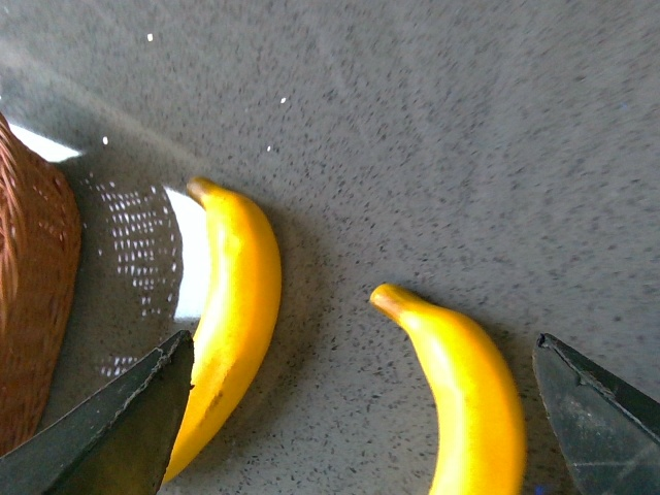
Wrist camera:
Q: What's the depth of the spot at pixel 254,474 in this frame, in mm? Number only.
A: 235
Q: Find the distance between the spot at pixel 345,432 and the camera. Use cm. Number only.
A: 22
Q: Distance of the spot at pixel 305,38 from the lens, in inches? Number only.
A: 10
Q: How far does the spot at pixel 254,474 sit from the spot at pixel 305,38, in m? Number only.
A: 0.27
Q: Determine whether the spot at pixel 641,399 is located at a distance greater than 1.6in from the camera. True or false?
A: true
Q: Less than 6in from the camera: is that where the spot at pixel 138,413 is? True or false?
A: true
